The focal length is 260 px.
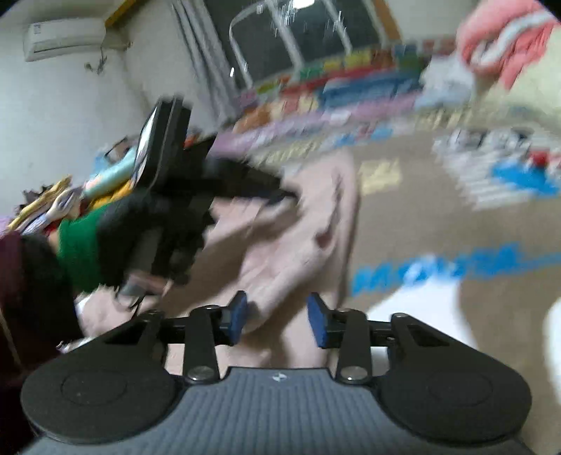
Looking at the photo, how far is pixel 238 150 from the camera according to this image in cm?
149.2

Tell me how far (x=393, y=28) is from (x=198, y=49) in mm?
1413

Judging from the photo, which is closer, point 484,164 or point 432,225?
point 432,225

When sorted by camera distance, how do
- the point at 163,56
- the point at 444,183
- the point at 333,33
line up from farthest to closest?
the point at 163,56, the point at 333,33, the point at 444,183

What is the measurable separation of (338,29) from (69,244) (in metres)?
1.913

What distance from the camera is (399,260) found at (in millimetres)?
207

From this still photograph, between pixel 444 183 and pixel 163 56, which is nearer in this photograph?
pixel 444 183

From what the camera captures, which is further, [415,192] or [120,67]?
[120,67]

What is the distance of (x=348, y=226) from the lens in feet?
0.901

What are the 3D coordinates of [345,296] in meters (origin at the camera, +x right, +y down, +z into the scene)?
(0.053, 0.048, 0.196)

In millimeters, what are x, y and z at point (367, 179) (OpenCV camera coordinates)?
(147, -93, 406)

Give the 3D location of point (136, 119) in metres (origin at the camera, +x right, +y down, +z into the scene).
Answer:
(-1.312, -1.070, 1.977)

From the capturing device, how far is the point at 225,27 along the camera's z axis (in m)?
1.512

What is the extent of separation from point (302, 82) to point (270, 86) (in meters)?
0.238

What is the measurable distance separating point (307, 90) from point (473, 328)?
1830mm

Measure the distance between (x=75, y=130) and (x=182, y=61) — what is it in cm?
105.0

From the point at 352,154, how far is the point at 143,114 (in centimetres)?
228.3

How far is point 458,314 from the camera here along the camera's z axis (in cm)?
13.5

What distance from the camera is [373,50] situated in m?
1.313

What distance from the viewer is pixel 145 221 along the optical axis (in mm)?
206

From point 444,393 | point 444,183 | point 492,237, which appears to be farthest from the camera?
point 444,183

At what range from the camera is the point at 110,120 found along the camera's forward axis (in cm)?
173.7

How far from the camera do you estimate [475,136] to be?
1.392ft
